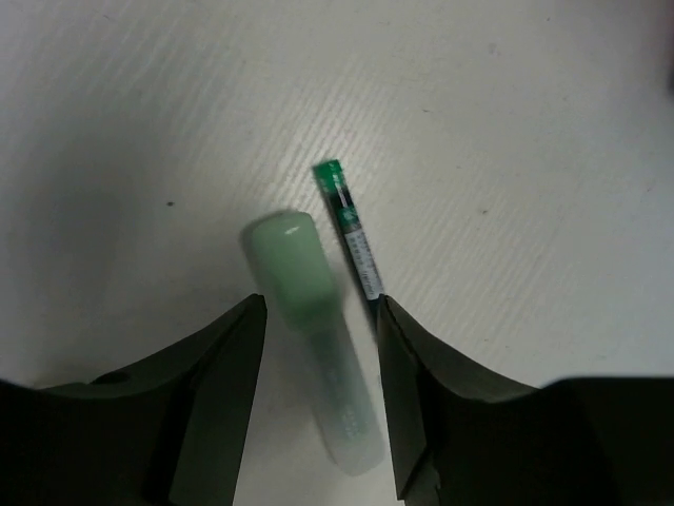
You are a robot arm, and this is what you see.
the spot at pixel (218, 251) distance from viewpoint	15.9 cm.
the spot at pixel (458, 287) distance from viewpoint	19.2 cm.
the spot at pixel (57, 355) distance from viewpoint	14.9 cm.
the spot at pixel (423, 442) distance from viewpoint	7.2 cm.
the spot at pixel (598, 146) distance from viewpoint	20.1 cm.
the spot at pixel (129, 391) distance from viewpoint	6.3 cm.
